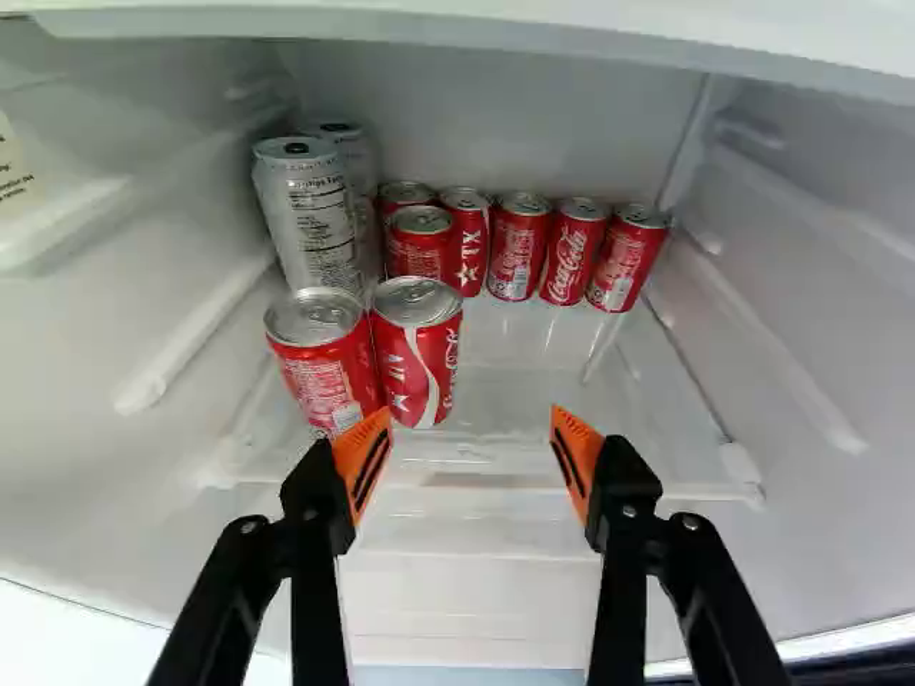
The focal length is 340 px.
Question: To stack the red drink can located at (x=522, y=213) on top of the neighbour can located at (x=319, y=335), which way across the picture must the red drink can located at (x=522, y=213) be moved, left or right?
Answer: left

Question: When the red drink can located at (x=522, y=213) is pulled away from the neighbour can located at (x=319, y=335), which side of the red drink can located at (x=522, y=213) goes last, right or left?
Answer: left

